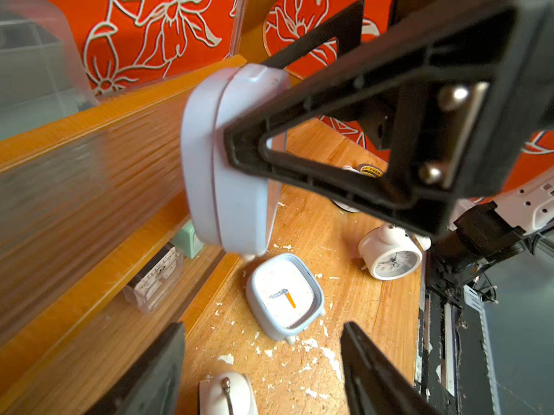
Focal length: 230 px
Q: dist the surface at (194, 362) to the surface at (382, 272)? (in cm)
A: It comes to 31.2 cm.
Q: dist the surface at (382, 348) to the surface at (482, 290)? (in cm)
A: It comes to 30.1 cm.
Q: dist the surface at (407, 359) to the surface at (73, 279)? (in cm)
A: It comes to 41.3 cm.
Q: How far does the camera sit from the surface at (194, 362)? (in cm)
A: It's about 25.8 cm away.
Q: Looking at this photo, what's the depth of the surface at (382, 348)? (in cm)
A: It's roughly 35.1 cm from the lens.
